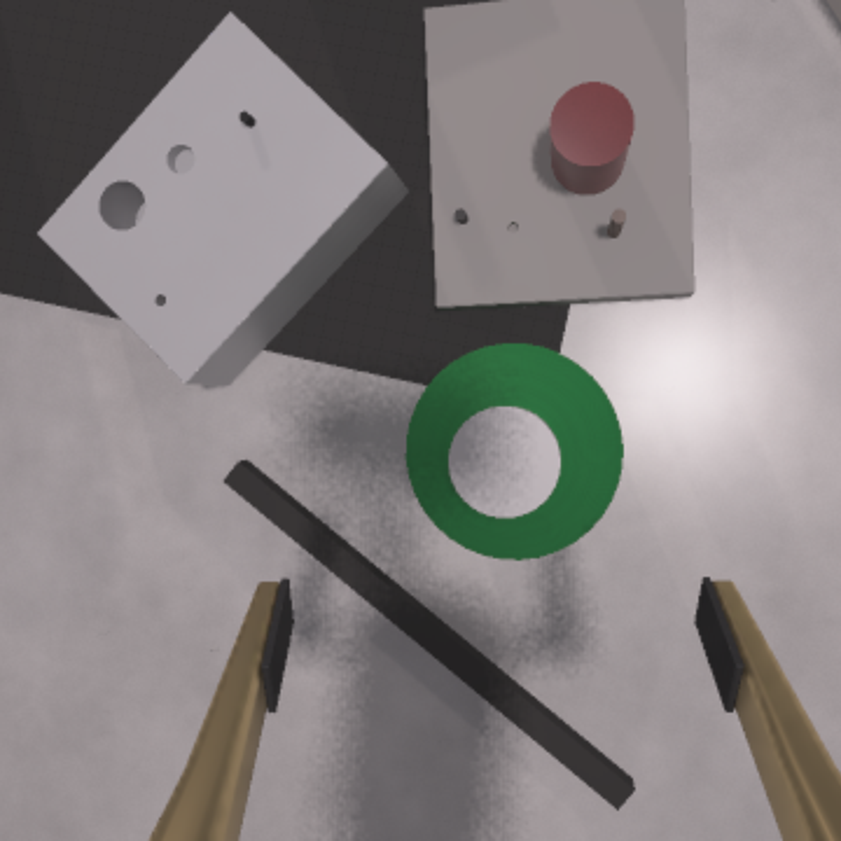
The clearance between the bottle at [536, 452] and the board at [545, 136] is 0.8 in.
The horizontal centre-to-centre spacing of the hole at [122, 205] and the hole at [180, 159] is 1.2 in.
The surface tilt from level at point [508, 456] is 0 degrees.
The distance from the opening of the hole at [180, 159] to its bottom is 0.3 in.
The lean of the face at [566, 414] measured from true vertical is 36 degrees.
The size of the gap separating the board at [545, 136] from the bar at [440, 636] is 4.2 in.
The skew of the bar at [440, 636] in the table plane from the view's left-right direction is 38 degrees.
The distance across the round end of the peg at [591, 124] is 1.2 in.
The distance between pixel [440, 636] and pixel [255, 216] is 7.4 in.
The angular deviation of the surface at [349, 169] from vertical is 90 degrees.
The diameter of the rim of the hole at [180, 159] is 0.5 in.
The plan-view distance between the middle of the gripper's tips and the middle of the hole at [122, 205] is 7.8 in.
